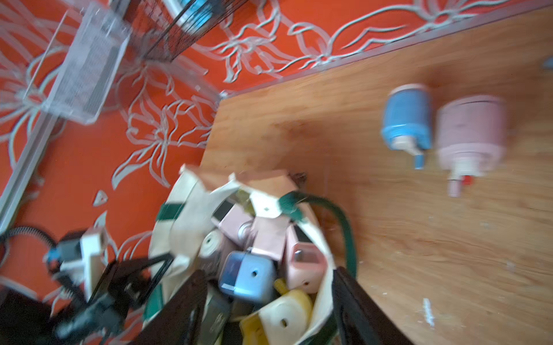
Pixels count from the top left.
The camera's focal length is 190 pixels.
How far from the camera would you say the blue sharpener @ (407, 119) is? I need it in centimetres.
Approx. 25.8cm.

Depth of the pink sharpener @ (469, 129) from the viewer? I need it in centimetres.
Approx. 21.4cm.

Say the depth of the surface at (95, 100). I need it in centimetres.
Approx. 52.9cm.

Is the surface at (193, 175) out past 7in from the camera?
Yep.

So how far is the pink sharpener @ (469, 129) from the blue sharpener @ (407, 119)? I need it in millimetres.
Approx. 62mm.

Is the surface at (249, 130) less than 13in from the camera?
Nope.

